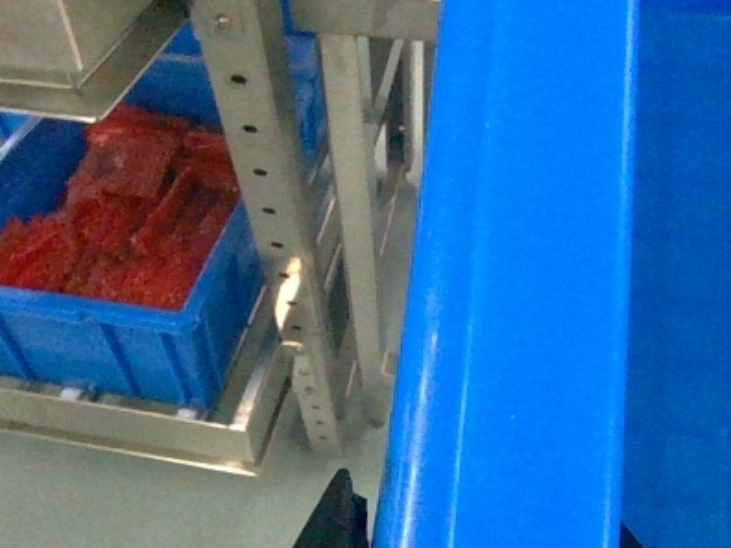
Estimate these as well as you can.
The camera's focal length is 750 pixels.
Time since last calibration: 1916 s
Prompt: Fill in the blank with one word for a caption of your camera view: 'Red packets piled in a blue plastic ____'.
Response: Bin

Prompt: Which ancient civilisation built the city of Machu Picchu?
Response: The Inca

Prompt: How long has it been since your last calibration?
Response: 1916 s

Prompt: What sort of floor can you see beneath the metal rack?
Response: A plain grey-green floor

Prompt: Tell me the distance from the viewpoint to the point at (x=266, y=342). In cm, please.
Response: 91.2 centimetres from the camera.

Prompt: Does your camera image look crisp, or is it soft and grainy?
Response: Soft and grainy

